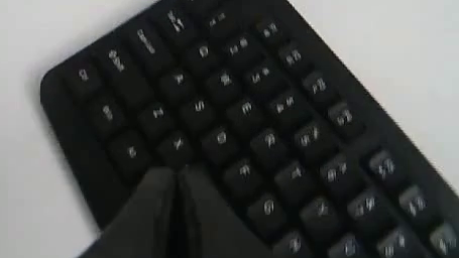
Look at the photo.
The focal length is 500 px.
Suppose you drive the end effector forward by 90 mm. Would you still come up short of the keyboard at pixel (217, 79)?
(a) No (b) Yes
(b) Yes

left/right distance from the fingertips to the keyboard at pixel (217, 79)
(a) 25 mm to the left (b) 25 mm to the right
(b) 25 mm to the right

